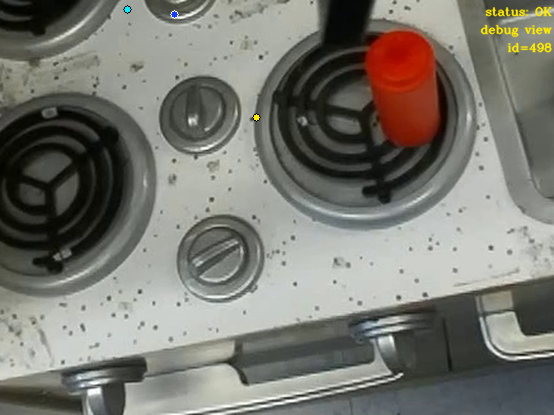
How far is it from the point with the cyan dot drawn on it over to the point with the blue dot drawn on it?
Approx. 3.4 cm.
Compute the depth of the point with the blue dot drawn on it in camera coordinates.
Approx. 60.8 cm.
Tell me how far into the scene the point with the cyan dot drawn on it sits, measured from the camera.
Approx. 61.5 cm.
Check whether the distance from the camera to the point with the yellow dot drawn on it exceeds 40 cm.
Yes.
